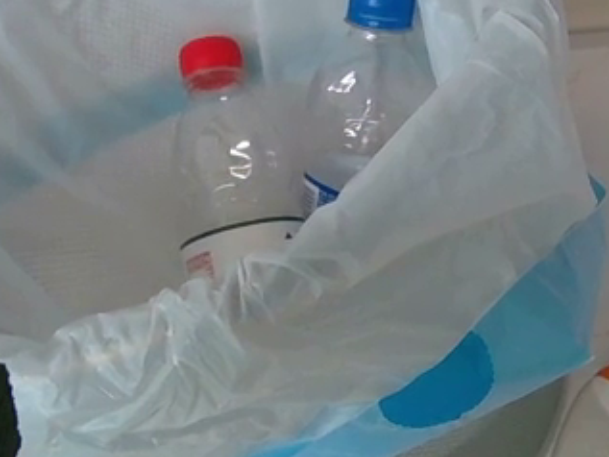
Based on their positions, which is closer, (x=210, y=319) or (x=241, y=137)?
(x=210, y=319)

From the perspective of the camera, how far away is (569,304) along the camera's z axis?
7.39 inches

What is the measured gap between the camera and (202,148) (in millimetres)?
377

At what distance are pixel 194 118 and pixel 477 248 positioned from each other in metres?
0.240

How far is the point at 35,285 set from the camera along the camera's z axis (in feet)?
1.079

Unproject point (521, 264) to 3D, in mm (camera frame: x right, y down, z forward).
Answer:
(53, 9, 184)

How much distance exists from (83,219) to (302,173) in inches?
4.22

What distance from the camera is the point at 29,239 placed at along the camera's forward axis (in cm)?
35.1

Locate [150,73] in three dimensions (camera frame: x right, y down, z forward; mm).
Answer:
(-79, -80, 390)

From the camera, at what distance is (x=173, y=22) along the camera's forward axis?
376 millimetres

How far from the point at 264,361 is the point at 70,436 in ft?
0.132

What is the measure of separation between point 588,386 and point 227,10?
0.815ft

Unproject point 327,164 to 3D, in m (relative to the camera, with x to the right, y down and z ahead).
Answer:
(0.011, -0.031, 0.358)

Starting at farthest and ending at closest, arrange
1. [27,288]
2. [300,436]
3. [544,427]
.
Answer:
[544,427] > [27,288] > [300,436]

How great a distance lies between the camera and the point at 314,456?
19.2 centimetres

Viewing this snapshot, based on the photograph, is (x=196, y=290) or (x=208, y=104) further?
(x=208, y=104)

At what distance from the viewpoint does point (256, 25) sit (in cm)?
37.8

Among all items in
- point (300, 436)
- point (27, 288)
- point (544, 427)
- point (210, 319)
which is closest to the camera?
point (210, 319)

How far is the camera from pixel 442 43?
321 mm

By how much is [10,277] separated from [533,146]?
23.2cm

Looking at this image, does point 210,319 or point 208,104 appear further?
point 208,104

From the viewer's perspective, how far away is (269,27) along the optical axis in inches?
14.82

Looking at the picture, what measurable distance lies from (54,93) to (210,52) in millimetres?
75
